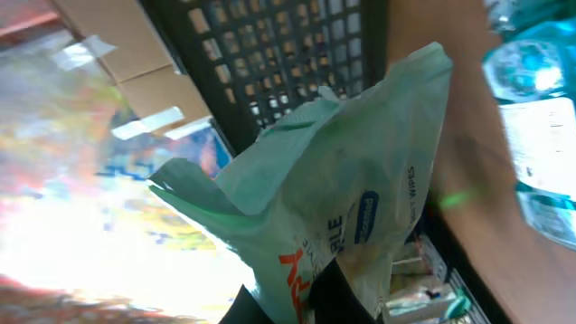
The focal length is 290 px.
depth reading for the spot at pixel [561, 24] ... 15 centimetres
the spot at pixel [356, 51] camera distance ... 41 centimetres
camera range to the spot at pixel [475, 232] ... 36 centimetres
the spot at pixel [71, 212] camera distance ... 116 centimetres
